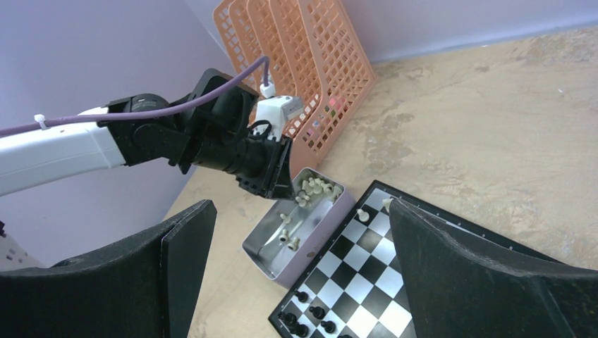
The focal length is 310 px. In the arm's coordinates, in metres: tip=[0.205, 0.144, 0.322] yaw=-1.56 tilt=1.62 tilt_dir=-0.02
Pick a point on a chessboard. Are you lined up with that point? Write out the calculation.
Chessboard: pixel (345, 301)
Where the gripper would land if lowered straight down: below the image
Offset right in the image ~ -0.109 m
Offset up in the image ~ 0.065 m
Image right, in the arm's axes = (cos(yaw), sin(yaw)) = (cos(-1.56), sin(-1.56)) = (0.011, -1.000)
Image up, in the arm's axes = (-sin(yaw), cos(yaw)) = (1.000, 0.011)
Move = offset right * image right + offset up * image up = -0.109 * (0.011, -1.000) + 0.065 * (1.000, 0.011) = (0.064, 0.110) m
New position = tip + move = (0.205, 0.144) + (0.064, 0.110) = (0.269, 0.254) m
Distance to move = sqrt(0.064**2 + 0.110**2) = 0.127 m
Lined up (within 0.02 m)? 0.127 >= 0.02, so no
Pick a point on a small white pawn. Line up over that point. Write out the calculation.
Small white pawn: pixel (364, 216)
Where the gripper would land if lowered straight down: below the image
Offset right in the image ~ -0.064 m
Offset up in the image ~ 0.187 m
Image right, in the arm's axes = (cos(yaw), sin(yaw)) = (cos(-1.56), sin(-1.56)) = (0.011, -1.000)
Image up, in the arm's axes = (-sin(yaw), cos(yaw)) = (1.000, 0.011)
Move = offset right * image right + offset up * image up = -0.064 * (0.011, -1.000) + 0.187 * (1.000, 0.011) = (0.186, 0.066) m
New position = tip + move = (0.205, 0.144) + (0.186, 0.066) = (0.391, 0.210) m
Distance to move = sqrt(0.186**2 + 0.066**2) = 0.197 m
Lined up already (within 0.02 m)? 0.197 >= 0.02, so no
